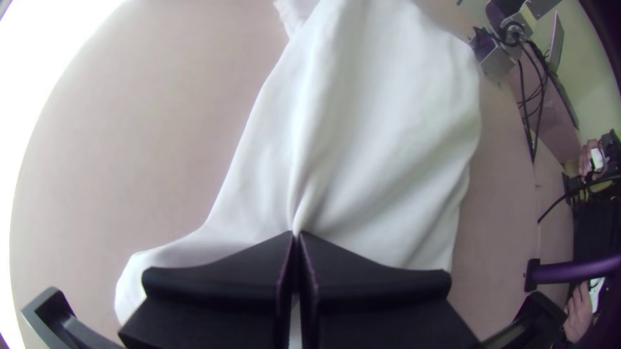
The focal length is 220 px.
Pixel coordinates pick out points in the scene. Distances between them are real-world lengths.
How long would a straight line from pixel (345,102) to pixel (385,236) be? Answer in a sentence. They're about 0.09 meters apart.
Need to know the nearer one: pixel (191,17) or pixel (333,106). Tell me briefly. Pixel (333,106), it seems.
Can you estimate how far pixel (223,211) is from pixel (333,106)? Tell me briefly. About 0.09 meters, straight-line.
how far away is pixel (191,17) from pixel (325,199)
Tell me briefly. Estimated: 0.26 meters.
